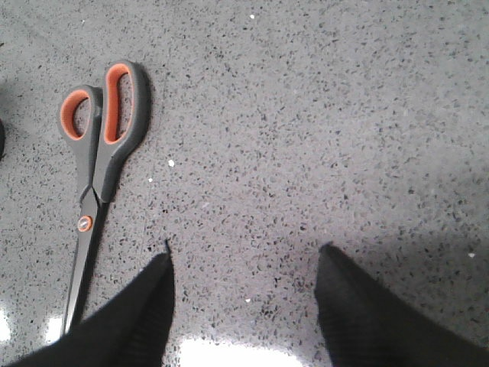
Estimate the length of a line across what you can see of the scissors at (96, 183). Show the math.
Physical size ≈ 16.4 cm
Opposite edges: (85, 302), (108, 67)
Size in pixels = √((108 − 85)² + (302 − 67)²) = 236 px
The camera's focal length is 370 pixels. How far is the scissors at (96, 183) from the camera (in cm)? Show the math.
Depth = focal length × physical size ÷ size in pixels = 370 × 16.4 ÷ 236 = 25.7 cm
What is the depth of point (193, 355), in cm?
19.9
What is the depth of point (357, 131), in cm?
20.0
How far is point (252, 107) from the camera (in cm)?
23.1
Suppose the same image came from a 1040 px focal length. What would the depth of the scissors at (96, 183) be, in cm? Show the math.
Depth = focal length × physical size ÷ size in pixels = 1040 × 16.4 ÷ 236 = 72.3 cm
